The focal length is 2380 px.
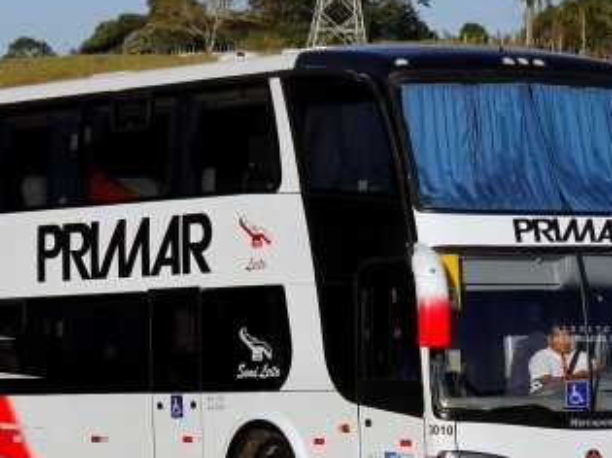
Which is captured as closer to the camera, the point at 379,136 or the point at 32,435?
the point at 379,136

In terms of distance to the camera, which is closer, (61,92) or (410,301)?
(410,301)

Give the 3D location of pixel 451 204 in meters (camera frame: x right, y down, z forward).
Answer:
(1.10, -0.18, 18.09)

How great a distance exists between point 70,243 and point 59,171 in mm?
746

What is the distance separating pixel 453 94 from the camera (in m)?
18.7

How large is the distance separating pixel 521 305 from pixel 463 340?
60 centimetres

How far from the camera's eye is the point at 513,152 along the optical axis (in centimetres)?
1865

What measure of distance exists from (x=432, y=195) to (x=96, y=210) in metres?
4.29

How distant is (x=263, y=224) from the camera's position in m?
19.5

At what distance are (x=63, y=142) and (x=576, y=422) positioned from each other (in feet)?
20.4

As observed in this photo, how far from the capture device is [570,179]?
1878cm

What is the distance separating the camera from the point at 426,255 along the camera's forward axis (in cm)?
1752

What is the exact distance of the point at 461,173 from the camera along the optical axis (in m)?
18.3

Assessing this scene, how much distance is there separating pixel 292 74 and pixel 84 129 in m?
2.93

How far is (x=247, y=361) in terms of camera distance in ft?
64.8

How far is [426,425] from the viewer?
1780cm

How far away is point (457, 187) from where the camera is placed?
18.2m

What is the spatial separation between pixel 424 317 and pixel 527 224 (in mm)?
1462

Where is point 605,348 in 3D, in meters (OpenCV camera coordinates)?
(2.29, 0.91, 18.27)

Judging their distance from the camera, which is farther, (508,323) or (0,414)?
(0,414)

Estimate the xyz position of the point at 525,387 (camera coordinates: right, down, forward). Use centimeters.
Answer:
(165, 119, 1792)
